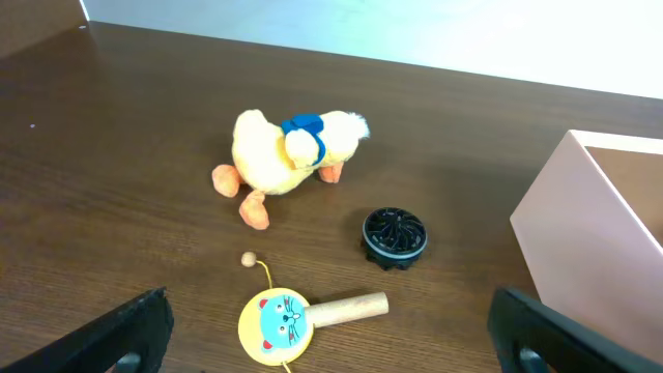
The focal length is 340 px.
how far away is the rattle from the gripper's fingertips in x, y and z? use millimetres and camera axes x right, y down, z forward, measuring from the fingertips.
-34, 54, 126
What translation vector, in millimetres, points from the camera to the yellow plush duck? Axes: x right, y down, z forward.
-44, -28, 280
